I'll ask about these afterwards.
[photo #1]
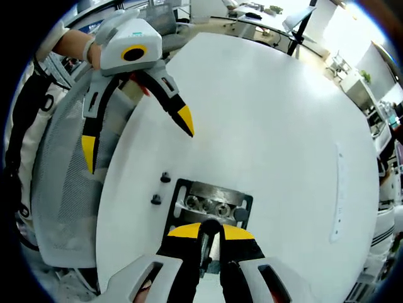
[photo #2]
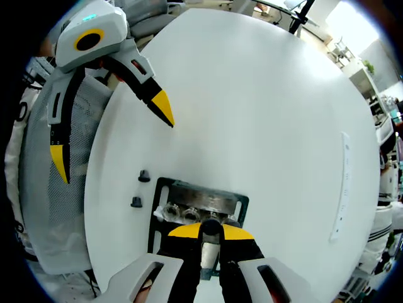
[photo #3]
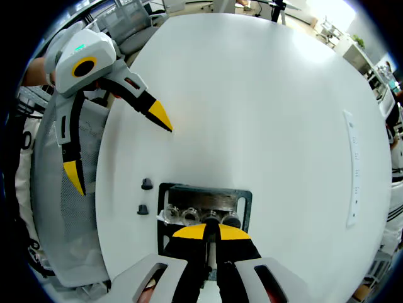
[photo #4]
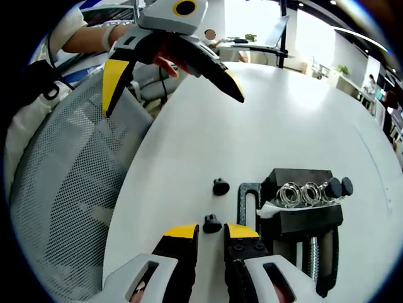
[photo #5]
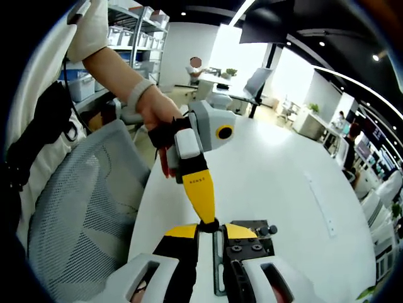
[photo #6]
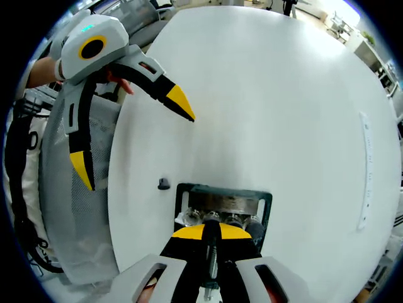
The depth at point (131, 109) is 218 millimeters.
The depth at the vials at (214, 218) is 129 millimeters.
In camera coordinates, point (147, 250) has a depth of 186 millimeters.
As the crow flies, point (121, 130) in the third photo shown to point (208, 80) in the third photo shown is 188 millimeters.
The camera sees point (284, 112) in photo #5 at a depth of 3567 millimeters.
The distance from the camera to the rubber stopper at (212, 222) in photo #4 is 113 millimeters.
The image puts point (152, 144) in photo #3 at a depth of 200 millimeters.
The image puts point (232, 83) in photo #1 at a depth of 292 millimeters.
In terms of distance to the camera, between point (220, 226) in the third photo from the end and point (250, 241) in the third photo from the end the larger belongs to point (220, 226) in the third photo from the end.
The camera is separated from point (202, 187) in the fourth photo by 151 millimeters.
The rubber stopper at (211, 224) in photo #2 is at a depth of 102 millimeters.
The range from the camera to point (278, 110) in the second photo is 205 millimeters.
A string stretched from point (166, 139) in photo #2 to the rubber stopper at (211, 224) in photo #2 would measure 137 millimeters.
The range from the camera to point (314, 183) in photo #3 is 172 millimeters.
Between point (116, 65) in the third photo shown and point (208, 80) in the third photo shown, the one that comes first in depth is point (116, 65) in the third photo shown.
